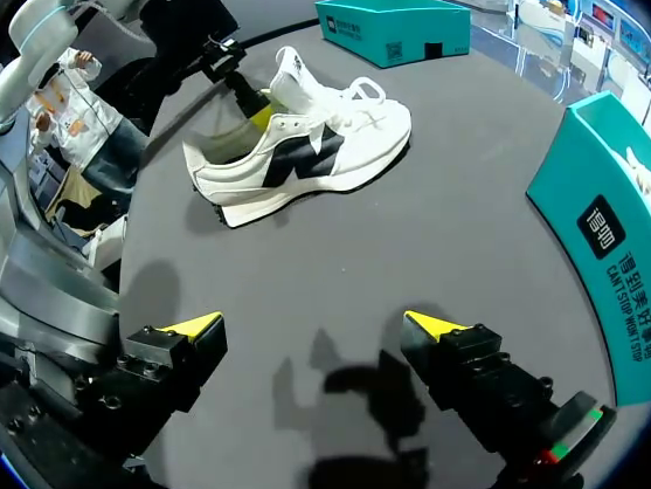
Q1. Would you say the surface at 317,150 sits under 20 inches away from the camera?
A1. Yep.

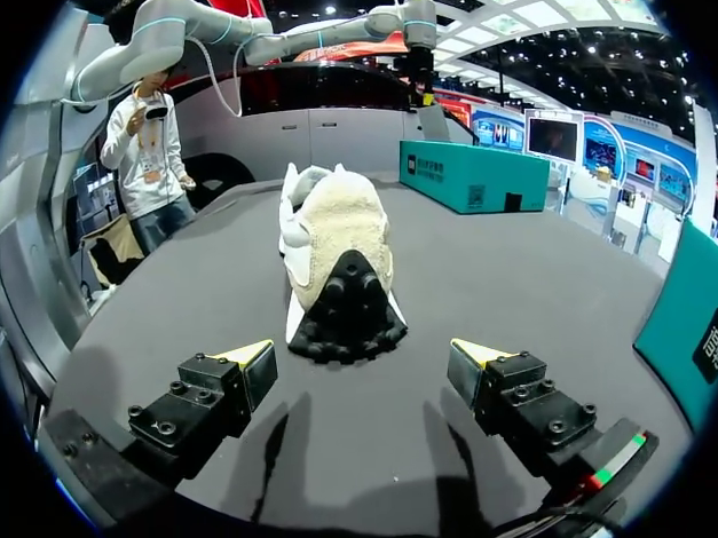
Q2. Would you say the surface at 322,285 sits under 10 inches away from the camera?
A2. Yep.

